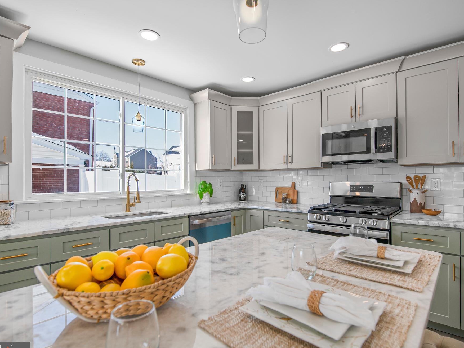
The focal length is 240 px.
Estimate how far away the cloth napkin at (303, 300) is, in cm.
55.2
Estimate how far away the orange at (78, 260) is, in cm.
61.0
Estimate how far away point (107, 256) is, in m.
0.651
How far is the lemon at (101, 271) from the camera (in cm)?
62.2
